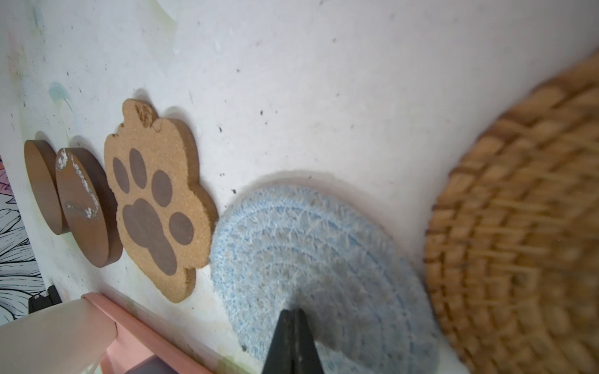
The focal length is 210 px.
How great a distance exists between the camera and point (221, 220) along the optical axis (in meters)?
0.111

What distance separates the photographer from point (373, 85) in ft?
0.235

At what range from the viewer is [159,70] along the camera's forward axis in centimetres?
12.3

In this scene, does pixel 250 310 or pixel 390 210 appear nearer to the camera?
pixel 390 210

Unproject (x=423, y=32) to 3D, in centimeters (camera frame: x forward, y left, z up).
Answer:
(6.3, -3.5, 4.0)

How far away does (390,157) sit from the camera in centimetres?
7.3

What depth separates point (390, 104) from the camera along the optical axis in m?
0.070

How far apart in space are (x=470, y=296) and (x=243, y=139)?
10.0 centimetres

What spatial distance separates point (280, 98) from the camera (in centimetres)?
8.8

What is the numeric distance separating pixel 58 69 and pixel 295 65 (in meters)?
0.250

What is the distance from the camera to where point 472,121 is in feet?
0.201

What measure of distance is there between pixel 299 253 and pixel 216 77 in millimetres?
86

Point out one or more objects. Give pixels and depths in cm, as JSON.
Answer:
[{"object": "grey-blue woven coaster", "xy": [323, 255], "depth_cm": 8.6}, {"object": "paw-shaped coaster", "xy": [157, 202], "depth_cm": 13.9}, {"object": "tan woven coaster", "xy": [521, 228], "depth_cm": 5.8}]

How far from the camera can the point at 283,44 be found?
8.4 cm

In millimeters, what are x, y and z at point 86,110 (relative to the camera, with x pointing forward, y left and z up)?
(179, 182, 61)

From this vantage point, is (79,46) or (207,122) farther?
(79,46)

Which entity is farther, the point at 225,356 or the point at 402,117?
the point at 225,356

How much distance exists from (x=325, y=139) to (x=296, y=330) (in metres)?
0.067
